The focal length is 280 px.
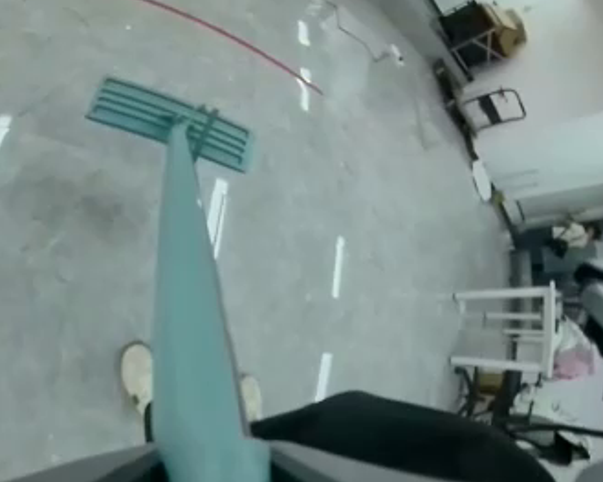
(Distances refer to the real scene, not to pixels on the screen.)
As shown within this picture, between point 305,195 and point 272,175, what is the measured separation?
160mm

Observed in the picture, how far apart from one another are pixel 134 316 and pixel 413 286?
4.823 ft

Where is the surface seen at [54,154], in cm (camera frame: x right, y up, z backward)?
(-58.1, 26.3, -52.1)

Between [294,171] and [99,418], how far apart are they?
40.85 inches

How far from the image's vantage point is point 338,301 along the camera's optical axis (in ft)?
3.662

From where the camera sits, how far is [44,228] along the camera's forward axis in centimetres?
47.0

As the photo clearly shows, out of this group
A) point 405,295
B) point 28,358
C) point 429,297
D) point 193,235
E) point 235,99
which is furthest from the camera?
point 429,297

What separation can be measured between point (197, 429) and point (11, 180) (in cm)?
76.6

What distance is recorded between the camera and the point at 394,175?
5.607ft

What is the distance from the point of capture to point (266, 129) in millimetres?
1045

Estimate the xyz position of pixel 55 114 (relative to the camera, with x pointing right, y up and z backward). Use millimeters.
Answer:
(-596, 388, -542)

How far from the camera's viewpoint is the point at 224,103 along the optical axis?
3.083 feet

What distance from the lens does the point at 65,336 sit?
0.443 m

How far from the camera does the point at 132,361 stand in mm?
535

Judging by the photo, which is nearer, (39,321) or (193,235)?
(193,235)

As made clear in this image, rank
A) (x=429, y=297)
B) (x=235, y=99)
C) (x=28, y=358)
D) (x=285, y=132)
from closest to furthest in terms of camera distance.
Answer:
(x=28, y=358) → (x=235, y=99) → (x=285, y=132) → (x=429, y=297)

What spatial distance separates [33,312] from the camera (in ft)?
1.333

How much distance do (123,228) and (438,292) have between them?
191.0 centimetres

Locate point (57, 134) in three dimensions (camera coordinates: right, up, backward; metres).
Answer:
(-0.583, 0.323, -0.537)

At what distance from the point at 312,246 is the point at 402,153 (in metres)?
1.172

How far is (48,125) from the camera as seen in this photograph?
0.523 meters

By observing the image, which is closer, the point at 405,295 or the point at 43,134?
the point at 43,134
